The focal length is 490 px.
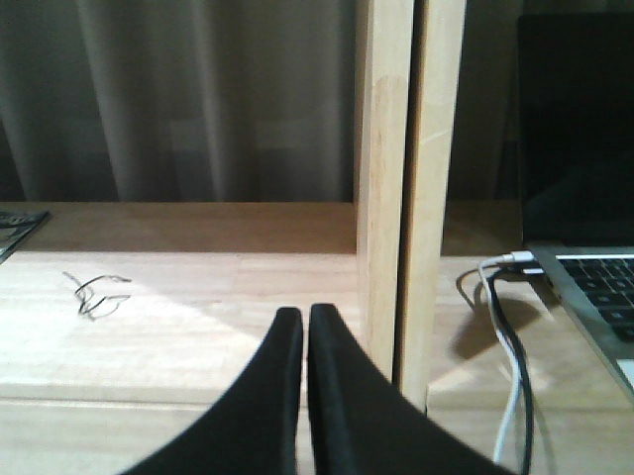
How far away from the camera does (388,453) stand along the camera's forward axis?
0.202ft

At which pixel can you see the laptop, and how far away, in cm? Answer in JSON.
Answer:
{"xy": [594, 287], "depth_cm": 40.1}

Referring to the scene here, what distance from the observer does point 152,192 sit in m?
0.681

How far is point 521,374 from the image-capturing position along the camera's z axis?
0.327 m

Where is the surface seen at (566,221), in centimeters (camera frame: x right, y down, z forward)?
(24.8, 0.4, 47.1)

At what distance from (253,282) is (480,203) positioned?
0.304 metres

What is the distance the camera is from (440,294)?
42.5cm

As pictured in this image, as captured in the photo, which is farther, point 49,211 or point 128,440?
point 49,211

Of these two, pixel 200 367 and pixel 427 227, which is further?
pixel 200 367

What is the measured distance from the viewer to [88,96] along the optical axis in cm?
65.1

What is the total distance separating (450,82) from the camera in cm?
24.4

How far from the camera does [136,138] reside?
0.655 metres

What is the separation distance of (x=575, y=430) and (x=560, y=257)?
6.33 inches

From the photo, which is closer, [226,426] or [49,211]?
[226,426]

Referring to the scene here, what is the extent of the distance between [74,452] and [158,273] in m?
0.159

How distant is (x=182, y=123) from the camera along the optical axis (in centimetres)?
65.5

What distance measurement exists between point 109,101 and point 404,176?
0.481m

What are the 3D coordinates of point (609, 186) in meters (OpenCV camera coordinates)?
(0.289, -0.029, 0.471)
